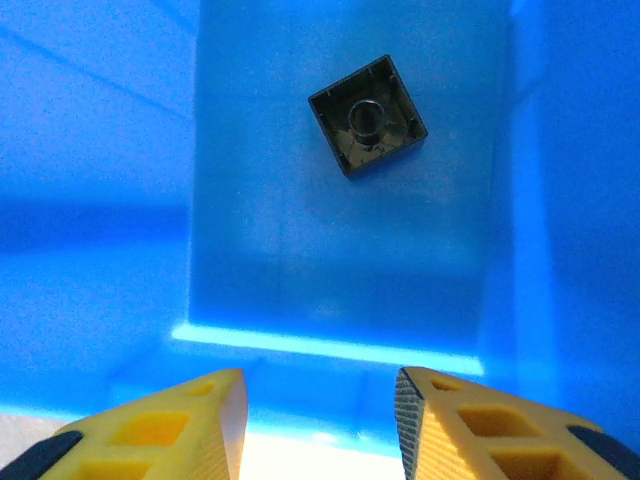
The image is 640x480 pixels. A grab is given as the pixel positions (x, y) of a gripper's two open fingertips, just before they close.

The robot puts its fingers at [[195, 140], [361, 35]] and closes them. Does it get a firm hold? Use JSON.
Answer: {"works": false, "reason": "misses"}

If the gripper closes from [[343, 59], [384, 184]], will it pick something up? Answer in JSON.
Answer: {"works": true}

